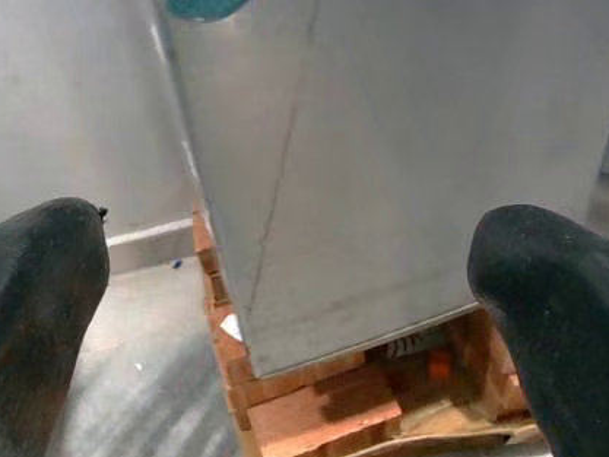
### Is the point at (158, 386) in excess of 200 centimetres from the lens? Answer in JSON.
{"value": false}

### Could you estimate how far the point at (323, 135) is from the camera, in cm? Answer in JSON.
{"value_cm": 51.1}

### How far is the point at (484, 149) from where the picture was taken, in cm? Answer in JSON.
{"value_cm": 59.0}

### Between the point at (323, 135) and the point at (468, 446), what's the distance, in cm? Answer in JSON.
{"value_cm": 55.0}

